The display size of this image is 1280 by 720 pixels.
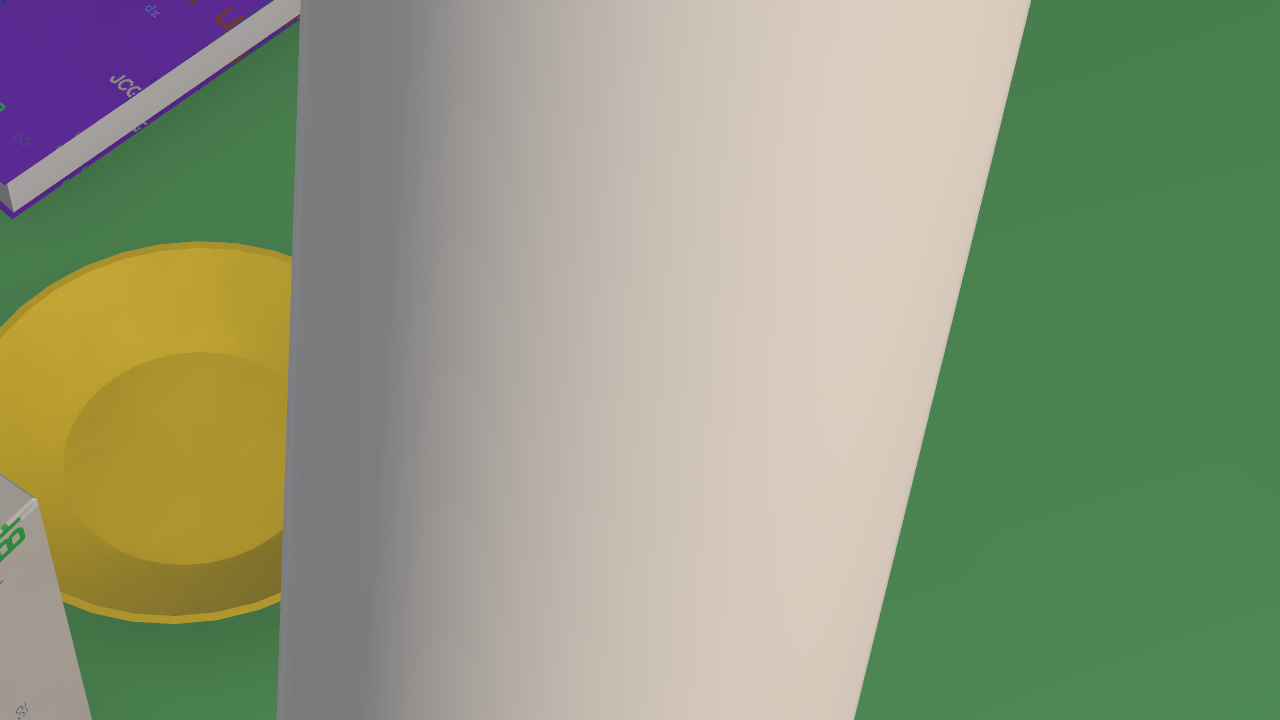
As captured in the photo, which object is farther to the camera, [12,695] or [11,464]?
[11,464]

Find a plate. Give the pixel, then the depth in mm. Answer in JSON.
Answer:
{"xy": [155, 428], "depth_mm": 1017}

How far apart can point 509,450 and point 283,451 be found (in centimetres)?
68.0

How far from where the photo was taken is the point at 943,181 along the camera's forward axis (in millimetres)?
330

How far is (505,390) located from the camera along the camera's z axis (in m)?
0.335

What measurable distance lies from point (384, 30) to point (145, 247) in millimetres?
739

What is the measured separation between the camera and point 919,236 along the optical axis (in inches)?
13.10

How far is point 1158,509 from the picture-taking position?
1014 millimetres

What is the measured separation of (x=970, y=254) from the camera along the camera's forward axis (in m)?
1.077

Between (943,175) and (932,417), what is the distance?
70.9cm

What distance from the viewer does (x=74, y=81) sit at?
1.086 meters

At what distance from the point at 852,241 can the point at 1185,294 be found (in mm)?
765

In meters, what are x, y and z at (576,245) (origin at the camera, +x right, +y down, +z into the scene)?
(-0.007, -0.012, 0.317)

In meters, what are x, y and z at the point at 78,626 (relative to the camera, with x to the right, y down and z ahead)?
(-0.185, 0.088, 0.974)

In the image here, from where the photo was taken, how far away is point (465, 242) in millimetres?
324

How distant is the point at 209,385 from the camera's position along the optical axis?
1.028 meters

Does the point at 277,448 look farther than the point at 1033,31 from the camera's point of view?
No

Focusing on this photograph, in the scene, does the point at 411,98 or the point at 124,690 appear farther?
the point at 124,690
